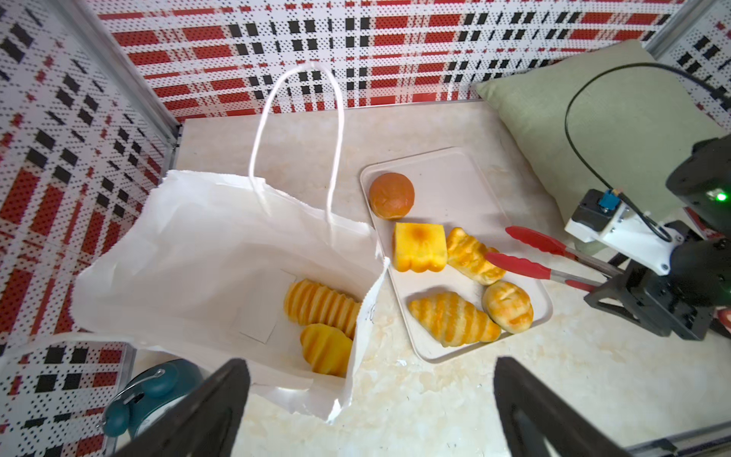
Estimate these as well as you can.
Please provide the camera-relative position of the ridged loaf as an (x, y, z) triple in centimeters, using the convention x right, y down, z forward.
(-7.8, 12.2, 40.7)
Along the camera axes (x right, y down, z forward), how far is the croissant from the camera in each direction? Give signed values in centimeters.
(12.7, 13.8, 39.9)
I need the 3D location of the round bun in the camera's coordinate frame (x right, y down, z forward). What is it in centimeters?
(4.2, -5.3, 49.3)
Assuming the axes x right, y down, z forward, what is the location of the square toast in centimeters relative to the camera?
(8.6, 3.6, 44.6)
